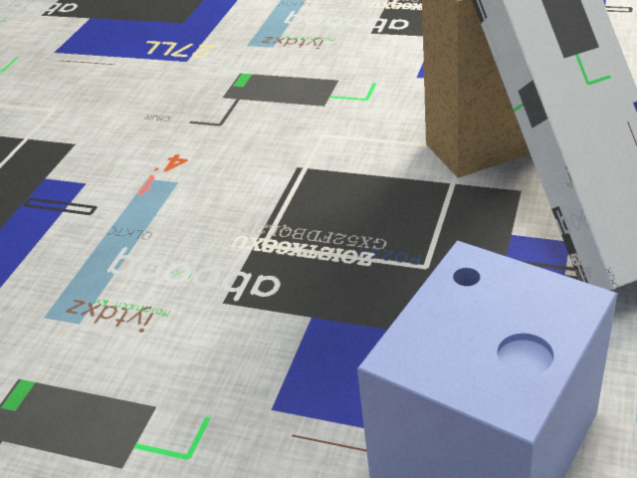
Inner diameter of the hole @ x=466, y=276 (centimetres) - 0.9 centimetres
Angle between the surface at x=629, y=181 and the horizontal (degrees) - 44°
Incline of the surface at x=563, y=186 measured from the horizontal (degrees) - 90°
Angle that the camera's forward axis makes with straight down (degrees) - 50°
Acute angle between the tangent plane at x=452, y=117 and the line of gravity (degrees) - 0°
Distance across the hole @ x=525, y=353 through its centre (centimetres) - 1.7 centimetres
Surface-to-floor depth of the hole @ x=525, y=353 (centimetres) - 0.3 centimetres
